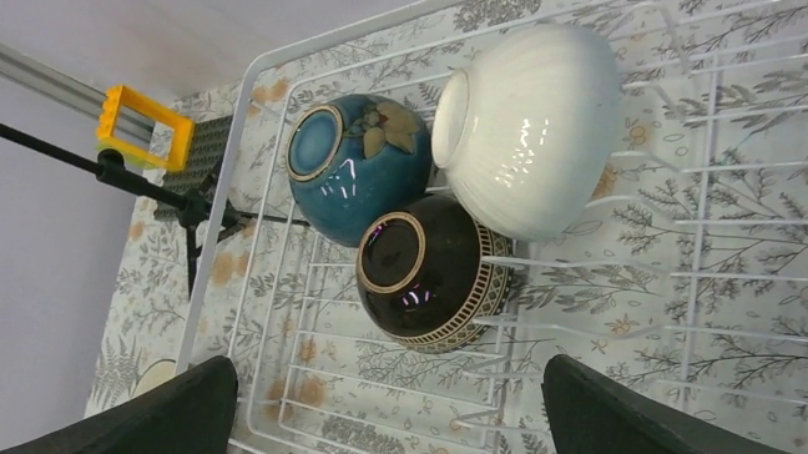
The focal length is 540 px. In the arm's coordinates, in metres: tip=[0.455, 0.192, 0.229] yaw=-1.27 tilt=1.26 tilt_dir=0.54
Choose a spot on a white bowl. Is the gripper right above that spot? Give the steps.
White bowl: at (528, 117)
Spot straight below the gripper: (616, 422)
Offset right in the image ≈ 0.011 m (measured in the arm's xy plane; from this camera angle, the point appears left of the landing spot)
Offset up in the image ≈ 0.133 m
Image right, in the arm's axes = (cos(yaw), sin(yaw)) = (cos(-1.27), sin(-1.27)) = (0.296, -0.955)
Image up, in the arm's axes = (-sin(yaw), cos(yaw)) = (0.955, 0.296)
Move = offset right × image right + offset up × image up = 0.011 × (0.296, -0.955) + 0.133 × (0.955, 0.296) = (0.130, 0.029) m
Target = tip + move = (0.455, 0.192) + (0.130, 0.029) = (0.585, 0.221) m
Distance to move = √(0.130² + 0.029²) = 0.133 m
Lined up (within 0.02 m)? 0.133 ≥ 0.02, so no
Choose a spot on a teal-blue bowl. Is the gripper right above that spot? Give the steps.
Teal-blue bowl: at (358, 146)
Spot straight below the gripper: (616, 422)
Offset right in the image ≈ -0.126 m
Offset up in the image ≈ 0.191 m
Image right, in the arm's axes = (cos(yaw), sin(yaw)) = (cos(-1.27), sin(-1.27)) = (0.296, -0.955)
Image up, in the arm's axes = (-sin(yaw), cos(yaw)) = (0.955, 0.296)
Move = offset right × image right + offset up × image up = -0.126 × (0.296, -0.955) + 0.191 × (0.955, 0.296) = (0.145, 0.177) m
Target = tip + move = (0.455, 0.192) + (0.145, 0.177) = (0.600, 0.369) m
Distance to move = √(0.145² + 0.177²) = 0.229 m
Lined up (within 0.02 m)? 0.229 ≥ 0.02, so no
